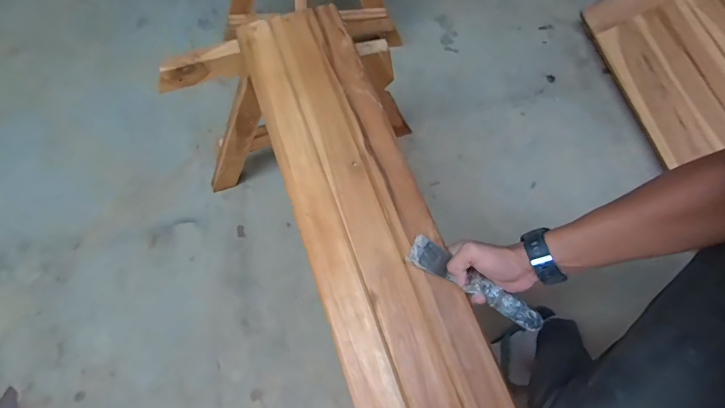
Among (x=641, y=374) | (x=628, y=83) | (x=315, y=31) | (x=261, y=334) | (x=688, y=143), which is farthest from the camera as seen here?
(x=628, y=83)

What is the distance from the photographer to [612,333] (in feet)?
2.982

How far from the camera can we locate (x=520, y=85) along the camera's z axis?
1.216 meters

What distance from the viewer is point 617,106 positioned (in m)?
1.151

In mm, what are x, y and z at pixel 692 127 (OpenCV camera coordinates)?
(855, -198, 1036)

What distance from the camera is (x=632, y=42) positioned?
1.132m

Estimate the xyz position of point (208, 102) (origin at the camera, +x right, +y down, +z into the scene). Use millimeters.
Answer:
(-439, -290, 1144)

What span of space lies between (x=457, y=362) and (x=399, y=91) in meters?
0.853

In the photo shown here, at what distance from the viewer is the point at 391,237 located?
538mm

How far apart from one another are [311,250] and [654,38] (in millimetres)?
1167

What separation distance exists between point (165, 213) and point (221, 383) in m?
0.443

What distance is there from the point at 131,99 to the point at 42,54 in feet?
1.352

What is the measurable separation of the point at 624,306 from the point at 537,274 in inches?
24.34

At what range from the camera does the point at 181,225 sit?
1025 millimetres

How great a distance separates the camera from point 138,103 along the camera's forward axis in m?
1.093

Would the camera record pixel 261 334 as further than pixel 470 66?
No

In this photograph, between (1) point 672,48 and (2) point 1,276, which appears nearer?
(2) point 1,276

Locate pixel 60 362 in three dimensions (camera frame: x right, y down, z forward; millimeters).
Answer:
(-687, 362, 912)

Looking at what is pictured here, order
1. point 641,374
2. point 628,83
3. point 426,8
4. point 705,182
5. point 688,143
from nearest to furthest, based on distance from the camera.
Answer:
point 705,182 < point 641,374 < point 688,143 < point 628,83 < point 426,8

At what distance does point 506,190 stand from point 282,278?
25.16 inches

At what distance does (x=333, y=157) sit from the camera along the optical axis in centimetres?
58.4

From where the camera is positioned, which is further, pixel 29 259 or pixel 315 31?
pixel 29 259

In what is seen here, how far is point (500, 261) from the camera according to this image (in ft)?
1.512
